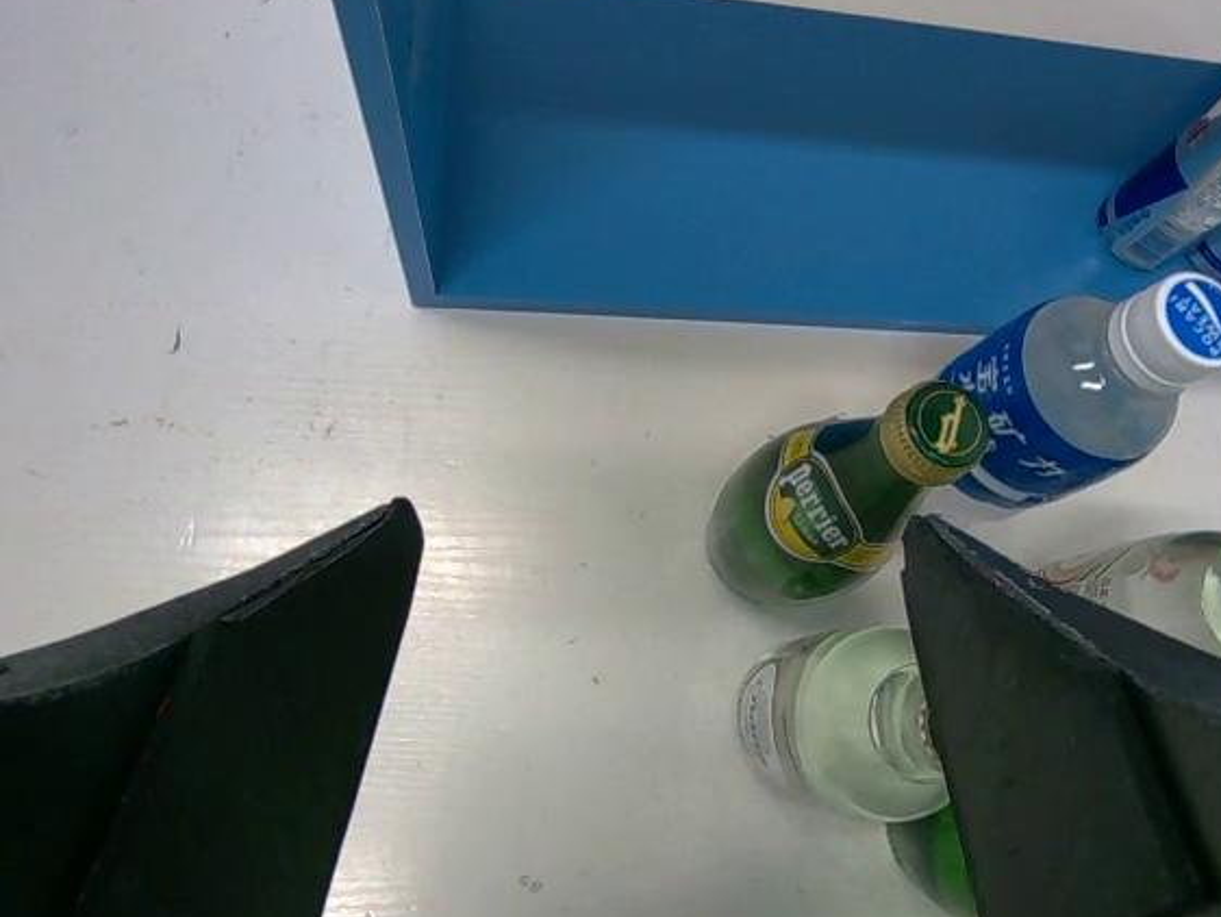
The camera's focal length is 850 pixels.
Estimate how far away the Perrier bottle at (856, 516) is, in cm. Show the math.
True size ≈ 5.7 cm
Opposite edges: (822, 423), (877, 570)
Size in pixels = √((877 − 822)² + (570 − 423)²) = 157 px
Depth = focal length × true size ÷ size in pixels = 850 × 5.7 ÷ 157 = 30.9 cm
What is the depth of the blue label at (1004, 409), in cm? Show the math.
True size ≈ 6.0 cm
Opposite edges: (969, 353), (1059, 497)
Size in pixels = √((1059 − 969)² + (497 − 353)²) = 170 px
Depth = focal length × true size ÷ size in pixels = 850 × 6.0 ÷ 170 = 30.0 cm
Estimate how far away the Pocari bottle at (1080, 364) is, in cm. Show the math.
True size ≈ 5.8 cm
Opposite edges: (1050, 303), (1131, 464)
Size in pixels = √((1131 − 1050)² + (464 − 303)²) = 180 px
Depth = focal length × true size ÷ size in pixels = 850 × 5.8 ÷ 180 = 27.4 cm
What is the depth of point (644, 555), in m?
0.394
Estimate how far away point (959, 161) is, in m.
0.485
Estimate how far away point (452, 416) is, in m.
0.396
